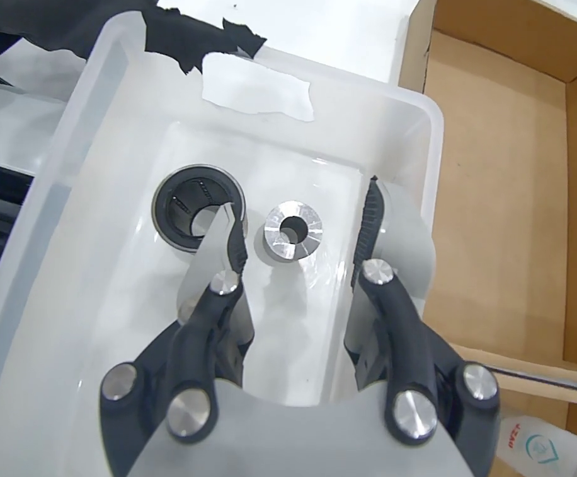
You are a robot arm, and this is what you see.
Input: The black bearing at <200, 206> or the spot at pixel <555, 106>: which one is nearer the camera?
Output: black bearing at <200, 206>
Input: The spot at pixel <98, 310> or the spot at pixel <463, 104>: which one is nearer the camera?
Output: spot at pixel <98, 310>
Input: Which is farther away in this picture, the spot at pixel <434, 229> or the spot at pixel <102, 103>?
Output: spot at pixel <434, 229>
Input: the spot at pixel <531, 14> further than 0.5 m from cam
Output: nope
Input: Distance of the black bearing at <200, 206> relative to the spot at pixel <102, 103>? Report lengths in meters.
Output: 0.081
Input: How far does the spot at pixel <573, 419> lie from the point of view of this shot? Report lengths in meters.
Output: 0.242
